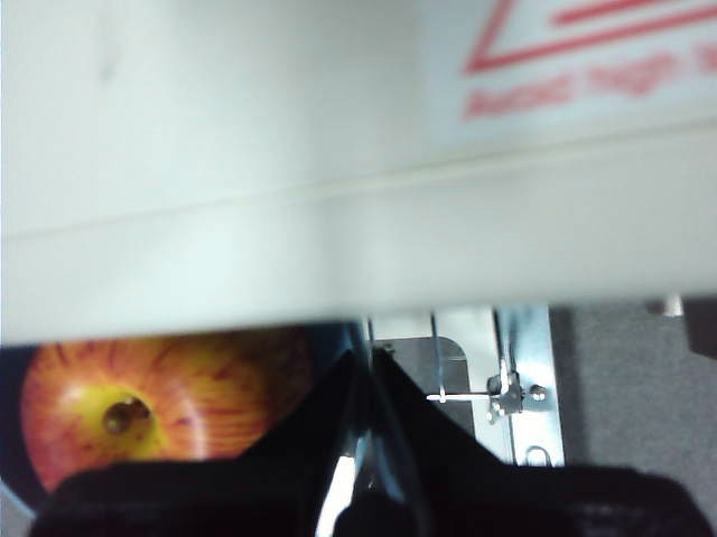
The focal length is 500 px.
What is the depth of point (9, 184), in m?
0.068
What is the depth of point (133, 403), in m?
0.121
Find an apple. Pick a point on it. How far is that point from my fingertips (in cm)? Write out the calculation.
Where the fingertips would meet: at (367, 364), depth ~ 13.4 cm
Apple: at (157, 402), depth ~ 11.7 cm
Forward = object depth - fingertip depth = 11.7 - 13.4 = -1.7 cm
Right of the fingertips ~ -4.8 cm
Down from the fingertips ~ 0.5 cm
Total distance = sqrt(forward**2 + right**2 + down**2) = sqrt((-1.7)**2 + (-4.8)**2 + 0.5**2) = 5.1 cm
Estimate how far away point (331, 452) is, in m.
0.082
